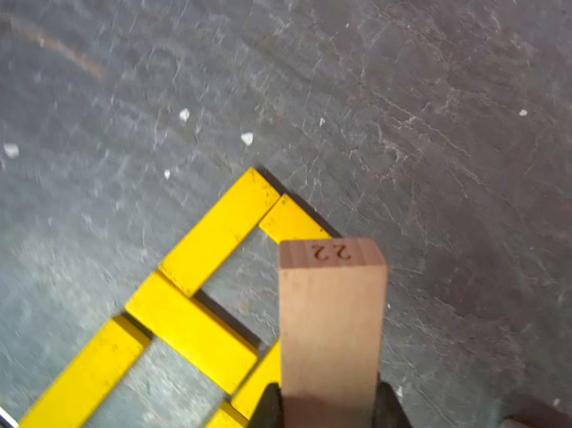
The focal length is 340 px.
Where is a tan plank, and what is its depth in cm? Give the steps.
Pixel: (332, 336)
Edges: (281, 372), (378, 373)
Apparent size = √((378 − 281)² + (373 − 372)²) = 97 px
Actual size ≈ 2.5 cm
Distance = focal length × actual size / apparent size = 340 × 2.5 / 97 = 8.8 cm
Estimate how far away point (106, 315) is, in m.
0.24
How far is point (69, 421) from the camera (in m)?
0.22
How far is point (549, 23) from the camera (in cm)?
32.0
